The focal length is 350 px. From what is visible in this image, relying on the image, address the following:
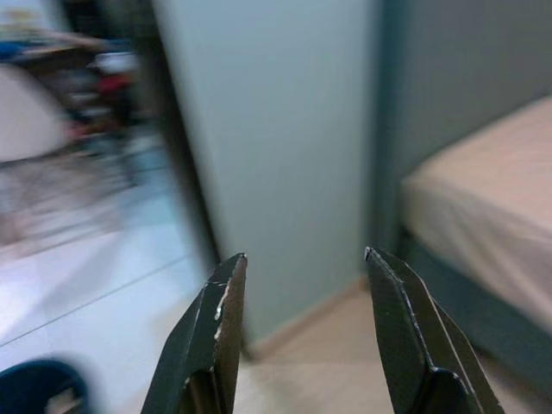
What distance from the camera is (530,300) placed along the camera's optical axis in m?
0.632

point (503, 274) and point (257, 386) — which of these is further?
point (257, 386)

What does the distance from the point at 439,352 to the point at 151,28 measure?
51.9 centimetres

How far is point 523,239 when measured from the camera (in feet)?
2.016

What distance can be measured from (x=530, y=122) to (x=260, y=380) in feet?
3.125

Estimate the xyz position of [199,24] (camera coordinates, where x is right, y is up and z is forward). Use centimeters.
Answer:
(-11.2, 25.5, 49.2)

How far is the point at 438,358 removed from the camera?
0.223ft

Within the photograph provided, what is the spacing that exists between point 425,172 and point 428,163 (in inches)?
1.29

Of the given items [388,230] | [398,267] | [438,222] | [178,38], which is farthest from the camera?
[388,230]

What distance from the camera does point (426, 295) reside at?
0.080m

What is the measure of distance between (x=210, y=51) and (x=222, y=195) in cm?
25.9

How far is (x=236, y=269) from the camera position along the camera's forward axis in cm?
9.9

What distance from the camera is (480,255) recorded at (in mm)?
689

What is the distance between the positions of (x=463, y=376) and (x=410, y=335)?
0.013m

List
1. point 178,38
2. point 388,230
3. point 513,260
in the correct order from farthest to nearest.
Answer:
point 388,230
point 513,260
point 178,38

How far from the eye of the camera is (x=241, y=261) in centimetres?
10.5

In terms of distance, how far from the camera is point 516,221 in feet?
2.043

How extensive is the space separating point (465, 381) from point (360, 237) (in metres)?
0.958

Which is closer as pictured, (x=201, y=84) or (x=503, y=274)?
(x=201, y=84)

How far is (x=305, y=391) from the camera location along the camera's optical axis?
871mm

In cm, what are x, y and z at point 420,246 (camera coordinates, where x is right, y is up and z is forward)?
(33.5, -9.6, 83.2)

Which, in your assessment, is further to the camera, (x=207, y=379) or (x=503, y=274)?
(x=503, y=274)

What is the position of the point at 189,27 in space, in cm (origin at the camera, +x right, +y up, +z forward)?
(-12.5, 24.9, 48.7)
